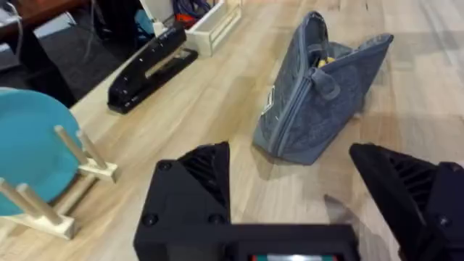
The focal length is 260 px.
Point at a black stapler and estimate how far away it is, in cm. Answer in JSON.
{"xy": [163, 59], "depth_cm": 42.3}
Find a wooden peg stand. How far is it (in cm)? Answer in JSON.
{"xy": [46, 218], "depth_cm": 24.5}
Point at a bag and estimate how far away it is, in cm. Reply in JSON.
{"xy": [316, 94], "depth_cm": 26.8}
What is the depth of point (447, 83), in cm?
39.0
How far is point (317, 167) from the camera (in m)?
0.295
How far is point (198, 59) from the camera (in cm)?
48.5
